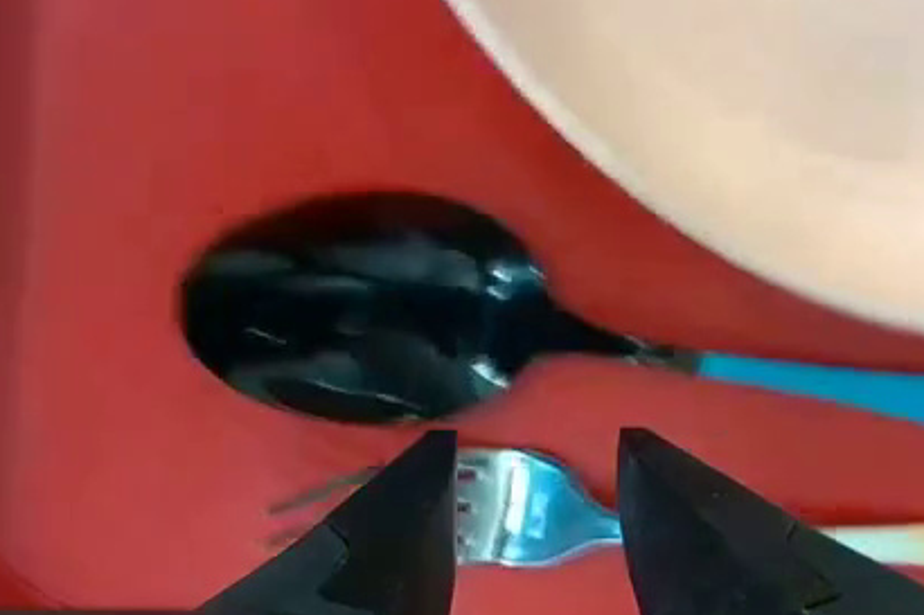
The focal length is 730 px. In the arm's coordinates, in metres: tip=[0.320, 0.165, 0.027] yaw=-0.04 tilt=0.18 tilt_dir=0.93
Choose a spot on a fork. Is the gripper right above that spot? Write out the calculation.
Fork: at (532, 521)
Going straight down, the gripper lands at: (515, 400)
Offset right in the picture ~ 0.003 m
Offset up in the picture ~ -0.025 m
Picture right, in the arm's axes = (cos(yaw), sin(yaw)) = (cos(-0.04), sin(-0.04)) = (0.999, -0.040)
Picture up, in the arm's axes = (-sin(yaw), cos(yaw)) = (0.040, 0.999)
Move = offset right * picture right + offset up * picture up = 0.003 * (0.999, -0.040) + (-0.025) * (0.040, 0.999) = (0.002, -0.025) m
Target = tip + move = (0.320, 0.165) + (0.002, -0.025) = (0.322, 0.140) m
Distance to move = sqrt(0.002**2 + (-0.025)**2) = 0.025 m
Lined up (within 0.02 m)? 0.025 >= 0.02, so no
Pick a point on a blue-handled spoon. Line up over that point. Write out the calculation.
Blue-handled spoon: at (372, 312)
Going straight down, the gripper lands at: (515, 400)
Offset right in the picture ~ -0.027 m
Offset up in the picture ~ 0.019 m
Picture right, in the arm's axes = (cos(yaw), sin(yaw)) = (cos(-0.04), sin(-0.04)) = (0.999, -0.040)
Picture up, in the arm's axes = (-sin(yaw), cos(yaw)) = (0.040, 0.999)
Move = offset right * picture right + offset up * picture up = -0.027 * (0.999, -0.040) + 0.019 * (0.040, 0.999) = (-0.026, 0.020) m
Target = tip + move = (0.320, 0.165) + (-0.026, 0.020) = (0.294, 0.185) m
Distance to move = sqrt((-0.026)**2 + 0.020**2) = 0.033 m
Lined up before moving (within 0.02 m)? 0.033 >= 0.02, so no
